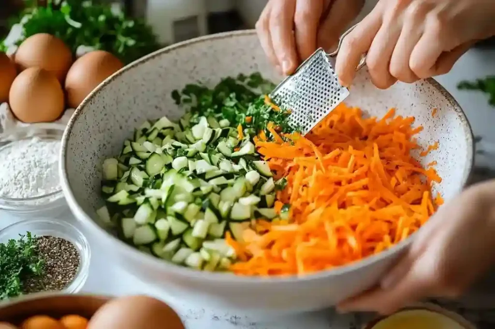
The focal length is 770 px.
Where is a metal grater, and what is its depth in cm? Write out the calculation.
Position in the image: (312, 89)
Edges: (290, 121), (355, 25)
Size in the image = √((355 - 290)² + (121 - 25)²) = 116 px
Actual size ≈ 8.7 cm
Distance = focal length × actual size / size in the image = 770 × 8.7 / 116 = 57.7 cm
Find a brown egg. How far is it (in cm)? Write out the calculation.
Position in the image: (89, 75)
Edges: (66, 96), (110, 54)
Size in the image = √((110 - 66)² + (96 - 54)²) = 61 px
Actual size ≈ 5.2 cm
Distance = focal length × actual size / size in the image = 770 × 5.2 / 61 = 65.6 cm
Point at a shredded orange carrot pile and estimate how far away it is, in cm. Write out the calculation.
Position in the image: (338, 194)
Edges: (231, 270), (421, 128)
Size in the image = √((421 - 231)² + (270 - 128)²) = 237 px
Actual size ≈ 16.1 cm
Distance = focal length × actual size / size in the image = 770 × 16.1 / 237 = 52.3 cm
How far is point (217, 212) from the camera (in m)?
0.516
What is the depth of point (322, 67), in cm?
57.4
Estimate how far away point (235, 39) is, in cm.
63.8
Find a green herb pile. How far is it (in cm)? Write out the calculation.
Position in the image: (235, 103)
Edges: (172, 92), (298, 129)
Size in the image = √((298 - 172)² + (129 - 92)²) = 131 px
Actual size ≈ 10.8 cm
Distance = focal length × actual size / size in the image = 770 × 10.8 / 131 = 63.5 cm
